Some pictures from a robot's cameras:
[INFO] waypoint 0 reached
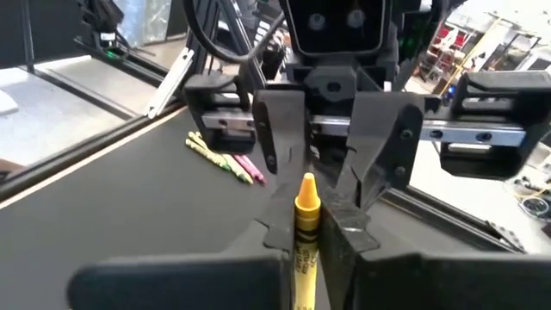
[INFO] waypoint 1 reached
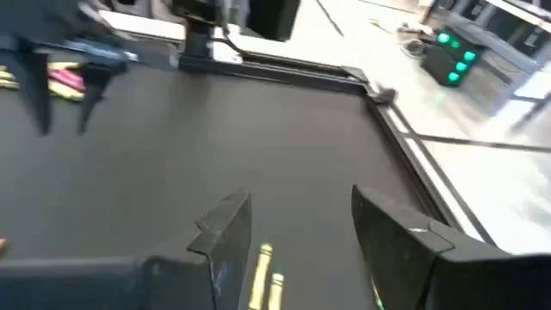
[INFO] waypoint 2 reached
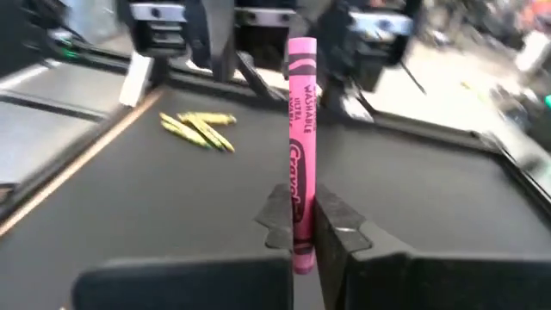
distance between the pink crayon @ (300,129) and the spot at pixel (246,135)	400 millimeters
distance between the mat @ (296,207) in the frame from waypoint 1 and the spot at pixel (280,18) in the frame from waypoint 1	2537 millimeters
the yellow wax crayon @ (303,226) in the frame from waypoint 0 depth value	94 millimeters
